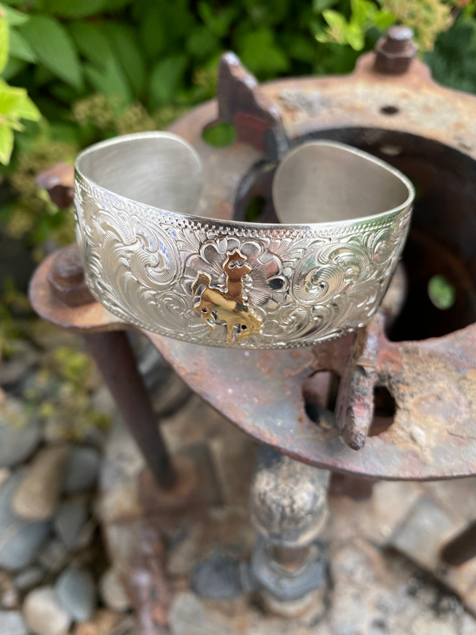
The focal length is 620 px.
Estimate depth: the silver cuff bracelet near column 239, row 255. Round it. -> 12 centimetres
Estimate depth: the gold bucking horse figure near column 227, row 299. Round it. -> 12 centimetres
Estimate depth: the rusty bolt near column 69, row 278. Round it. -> 15 centimetres
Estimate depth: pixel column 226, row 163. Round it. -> 17 centimetres
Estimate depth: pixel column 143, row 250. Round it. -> 12 centimetres
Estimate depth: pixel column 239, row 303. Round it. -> 12 centimetres
